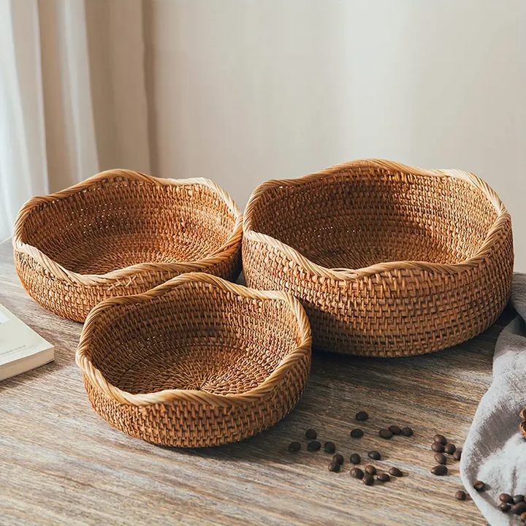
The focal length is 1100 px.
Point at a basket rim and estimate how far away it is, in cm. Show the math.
Location: (377, 266)
Opposite edges: (243, 222), (508, 222)
Span in pixels = 508 - 243 = 265 px
Physical span ~ 24.9 cm
Depth = focal length * physical span / span in pixels = 1100 * 24.9 / 265 = 103.4 cm
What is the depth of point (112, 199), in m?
1.23
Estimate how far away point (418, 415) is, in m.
0.96
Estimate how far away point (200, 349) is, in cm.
104.3
